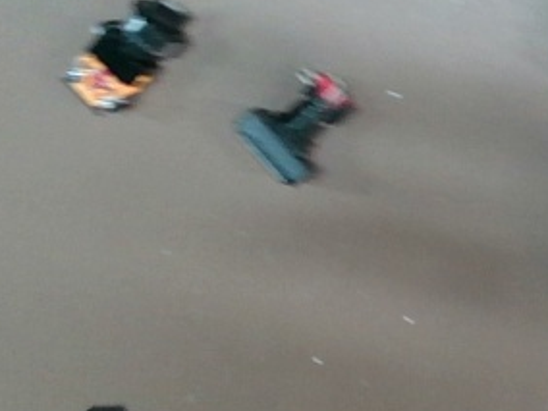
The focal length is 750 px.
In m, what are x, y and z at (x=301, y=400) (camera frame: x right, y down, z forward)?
(0.020, 0.130, 0.513)

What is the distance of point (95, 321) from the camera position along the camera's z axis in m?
0.54

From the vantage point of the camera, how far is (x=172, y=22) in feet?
1.47

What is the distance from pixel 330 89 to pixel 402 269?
0.12 metres

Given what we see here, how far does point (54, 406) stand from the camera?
56.2 centimetres

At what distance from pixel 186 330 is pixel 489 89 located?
25.6 centimetres

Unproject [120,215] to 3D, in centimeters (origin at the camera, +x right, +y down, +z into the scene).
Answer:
(-9.8, 0.5, 50.9)

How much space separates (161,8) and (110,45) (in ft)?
0.12

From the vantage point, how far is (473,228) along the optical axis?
452 mm

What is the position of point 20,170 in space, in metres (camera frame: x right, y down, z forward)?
(-0.163, -0.024, 0.518)

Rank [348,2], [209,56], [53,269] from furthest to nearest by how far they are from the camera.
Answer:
[53,269], [209,56], [348,2]

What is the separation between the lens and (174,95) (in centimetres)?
47.7

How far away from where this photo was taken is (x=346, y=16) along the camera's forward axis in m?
0.44

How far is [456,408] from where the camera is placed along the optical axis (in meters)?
0.49

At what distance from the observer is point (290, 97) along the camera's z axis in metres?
0.46

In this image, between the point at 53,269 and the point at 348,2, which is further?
the point at 53,269

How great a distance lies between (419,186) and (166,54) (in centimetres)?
17.4

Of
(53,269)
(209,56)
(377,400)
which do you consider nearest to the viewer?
(209,56)

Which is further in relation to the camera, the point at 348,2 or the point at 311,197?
the point at 311,197

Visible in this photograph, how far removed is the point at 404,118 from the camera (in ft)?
1.46

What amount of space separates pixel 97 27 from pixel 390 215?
0.22m

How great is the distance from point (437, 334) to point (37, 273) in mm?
271
